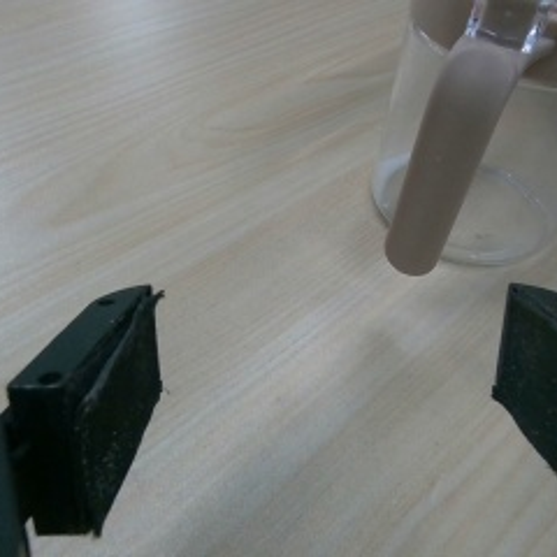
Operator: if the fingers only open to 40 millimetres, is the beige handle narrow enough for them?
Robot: yes
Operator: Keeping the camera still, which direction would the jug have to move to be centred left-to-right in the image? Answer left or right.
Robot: left
